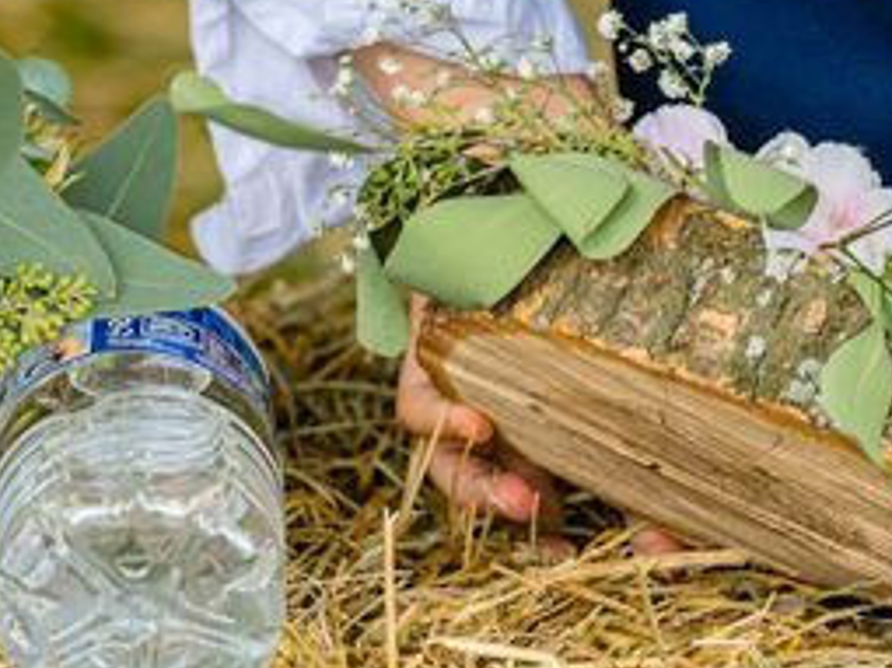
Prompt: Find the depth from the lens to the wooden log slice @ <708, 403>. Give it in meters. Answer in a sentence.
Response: The distance between the lens and the wooden log slice @ <708, 403> is 0.960m.

